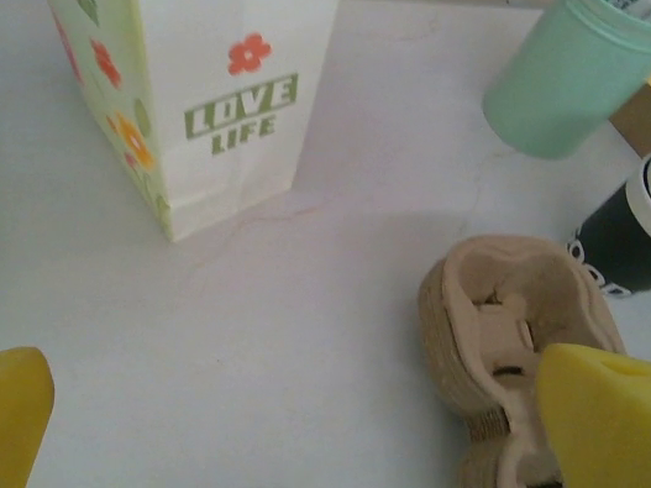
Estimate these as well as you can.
Q: After exchanging the two side halves of this picture, would the right half contain the green cup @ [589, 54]? Answer in JSON.
A: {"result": "no"}
Q: Would cropping away the right half of the photo leave the green cup in it? Answer in JSON.
A: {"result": "no"}
